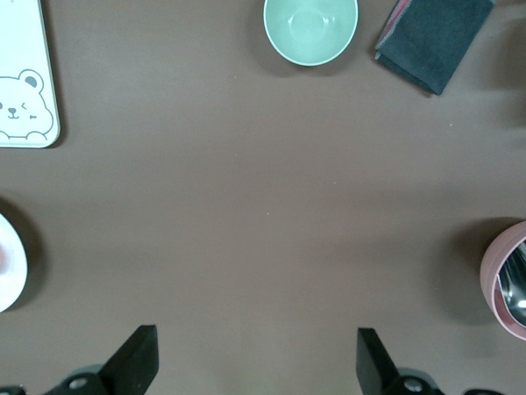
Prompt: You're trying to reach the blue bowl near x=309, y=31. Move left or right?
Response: Easy: right.

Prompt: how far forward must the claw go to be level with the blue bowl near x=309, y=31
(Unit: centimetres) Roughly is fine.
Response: Estimated 35 cm.

